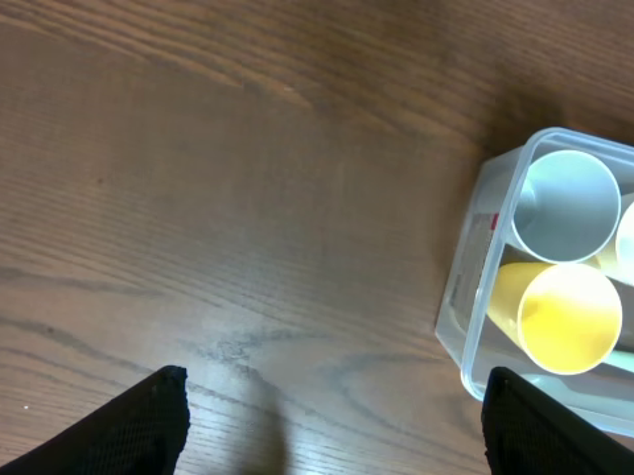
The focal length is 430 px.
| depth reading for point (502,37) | 0.355 m |
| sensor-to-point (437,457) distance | 0.383 m |
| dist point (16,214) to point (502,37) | 0.427 m |
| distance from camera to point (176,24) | 0.344 m |
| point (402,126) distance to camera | 0.358 m |
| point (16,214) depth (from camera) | 0.351 m |
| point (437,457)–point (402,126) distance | 0.296 m |
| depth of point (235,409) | 0.371 m |
